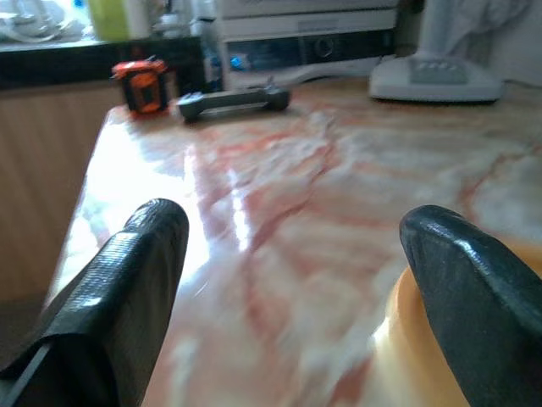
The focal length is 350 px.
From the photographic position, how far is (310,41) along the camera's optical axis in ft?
3.127

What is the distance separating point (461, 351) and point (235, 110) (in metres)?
0.614

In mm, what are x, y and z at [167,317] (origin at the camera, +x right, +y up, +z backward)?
(-27, -28, -85)

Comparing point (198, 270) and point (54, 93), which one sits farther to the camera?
point (54, 93)

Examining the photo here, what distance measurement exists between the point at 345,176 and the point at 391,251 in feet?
0.449

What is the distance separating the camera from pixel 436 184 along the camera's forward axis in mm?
374

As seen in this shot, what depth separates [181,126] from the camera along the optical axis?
58.1 cm

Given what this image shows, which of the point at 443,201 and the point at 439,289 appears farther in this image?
the point at 443,201

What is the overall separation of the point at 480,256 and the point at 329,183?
0.318 m

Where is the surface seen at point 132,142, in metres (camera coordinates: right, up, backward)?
(-0.218, 0.092, -0.526)

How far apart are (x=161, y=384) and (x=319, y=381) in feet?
0.286

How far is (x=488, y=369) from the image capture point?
0.216ft

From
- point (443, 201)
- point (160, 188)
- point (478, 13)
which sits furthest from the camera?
point (478, 13)

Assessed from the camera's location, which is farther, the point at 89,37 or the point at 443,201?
the point at 89,37

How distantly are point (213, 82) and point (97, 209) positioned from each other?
0.740m

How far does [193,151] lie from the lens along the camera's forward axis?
1.583ft

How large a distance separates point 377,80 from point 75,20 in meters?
0.922

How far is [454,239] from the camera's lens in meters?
0.078

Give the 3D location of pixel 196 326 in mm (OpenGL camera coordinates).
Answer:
(-50, -79, -220)

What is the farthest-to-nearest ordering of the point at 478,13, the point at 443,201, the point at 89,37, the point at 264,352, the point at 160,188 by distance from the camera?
the point at 89,37
the point at 478,13
the point at 160,188
the point at 443,201
the point at 264,352

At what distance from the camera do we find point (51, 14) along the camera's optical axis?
1.002 meters

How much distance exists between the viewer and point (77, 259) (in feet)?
0.920

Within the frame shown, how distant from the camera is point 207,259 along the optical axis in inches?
11.01
